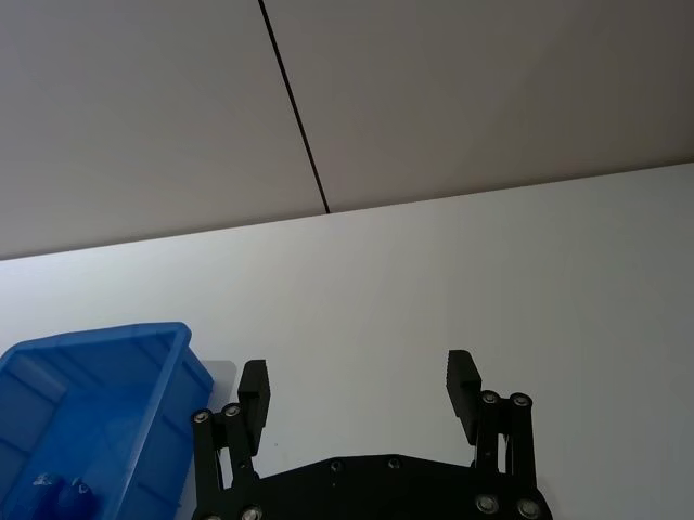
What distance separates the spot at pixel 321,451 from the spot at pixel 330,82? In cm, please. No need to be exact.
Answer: Around 35 centimetres, point to point.
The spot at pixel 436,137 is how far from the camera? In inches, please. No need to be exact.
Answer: It's roughly 19 inches from the lens.
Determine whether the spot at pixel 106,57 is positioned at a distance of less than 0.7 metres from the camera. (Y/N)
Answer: Y
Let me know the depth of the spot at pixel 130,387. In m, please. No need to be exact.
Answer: The depth is 0.41 metres.
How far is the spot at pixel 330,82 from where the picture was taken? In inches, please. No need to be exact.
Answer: Around 17 inches.
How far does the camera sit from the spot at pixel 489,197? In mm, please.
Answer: Depth: 495 millimetres.
